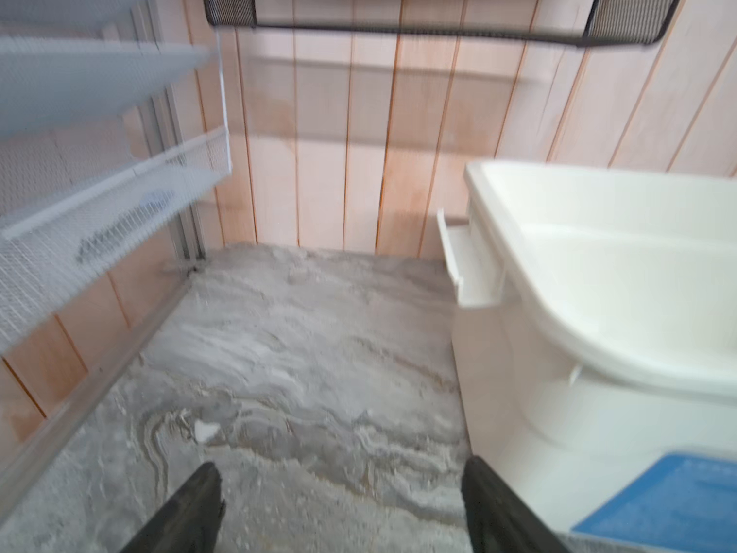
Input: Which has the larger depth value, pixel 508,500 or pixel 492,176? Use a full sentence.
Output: Of pixel 508,500 and pixel 492,176, the one with the larger depth is pixel 492,176.
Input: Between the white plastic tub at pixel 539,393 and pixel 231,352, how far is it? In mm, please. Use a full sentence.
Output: The vector from pixel 231,352 to the white plastic tub at pixel 539,393 has a length of 276 mm.
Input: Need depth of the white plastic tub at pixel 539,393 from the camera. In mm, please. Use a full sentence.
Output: In this image, the depth of the white plastic tub at pixel 539,393 is roughly 160 mm.
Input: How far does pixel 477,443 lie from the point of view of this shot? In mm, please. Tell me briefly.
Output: Pixel 477,443 is at a depth of 248 mm.
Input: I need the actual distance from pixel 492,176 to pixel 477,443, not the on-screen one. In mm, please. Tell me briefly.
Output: The distance from pixel 492,176 to pixel 477,443 is 208 mm.
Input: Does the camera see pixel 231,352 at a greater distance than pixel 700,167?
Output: no
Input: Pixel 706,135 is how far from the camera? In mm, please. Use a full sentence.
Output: As far as I can tell, pixel 706,135 is 430 mm from the camera.
